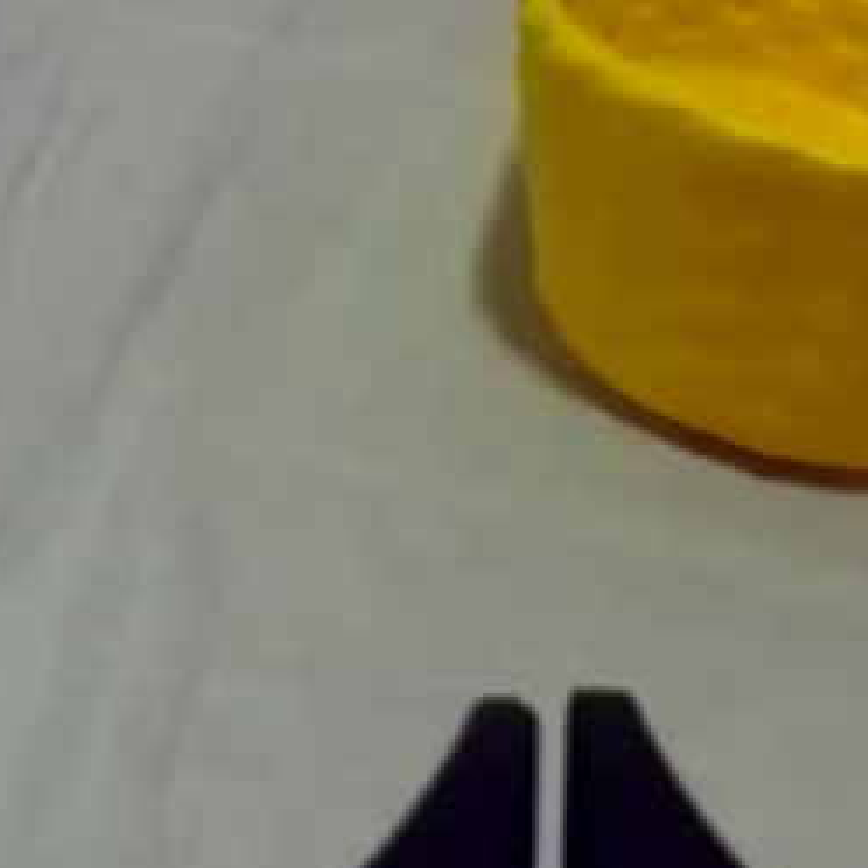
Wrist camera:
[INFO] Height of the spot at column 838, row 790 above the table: 0.0 cm.
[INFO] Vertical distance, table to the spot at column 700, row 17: 2.7 cm.
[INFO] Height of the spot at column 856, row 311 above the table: 6.5 cm.
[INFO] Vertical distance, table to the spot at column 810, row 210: 9.1 cm.
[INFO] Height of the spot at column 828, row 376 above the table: 4.2 cm.
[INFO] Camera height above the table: 25.8 cm.
